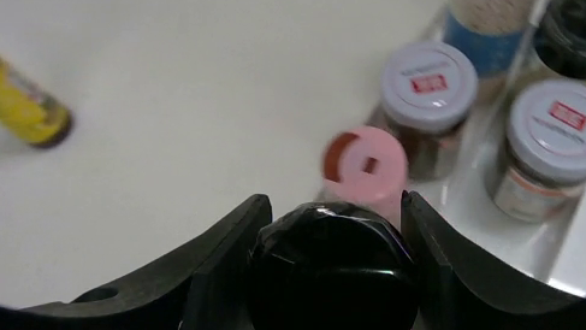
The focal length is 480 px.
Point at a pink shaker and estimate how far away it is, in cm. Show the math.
Position in the image: (363, 161)
Endpoints: (325, 150), (404, 185)
Span in the image = √((404 - 325)² + (185 - 150)²) = 86 px
Physical span ≈ 4.8 cm
Depth = focal length · physical span / span in the image = 480 · 4.8 / 86 = 26.8 cm
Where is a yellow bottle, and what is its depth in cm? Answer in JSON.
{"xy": [34, 115], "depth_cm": 37.2}
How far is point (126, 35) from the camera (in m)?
0.459
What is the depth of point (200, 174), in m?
0.386
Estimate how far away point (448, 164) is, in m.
0.345
